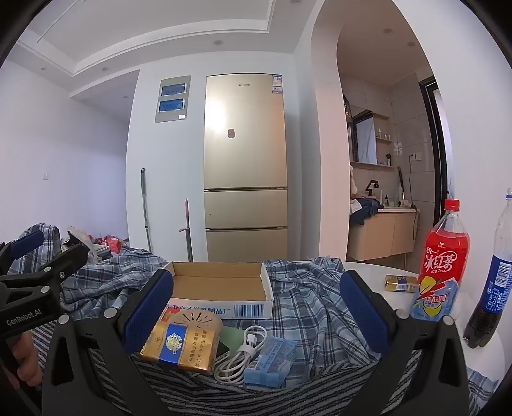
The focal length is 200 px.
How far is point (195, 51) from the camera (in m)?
1.483
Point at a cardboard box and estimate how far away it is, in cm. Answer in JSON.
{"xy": [233, 291], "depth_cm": 41.0}
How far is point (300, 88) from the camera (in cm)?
154.2
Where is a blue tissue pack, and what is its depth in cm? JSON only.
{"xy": [269, 369], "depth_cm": 16.7}
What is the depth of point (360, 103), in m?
1.676
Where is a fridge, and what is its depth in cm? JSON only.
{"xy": [246, 181], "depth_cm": 119.8}
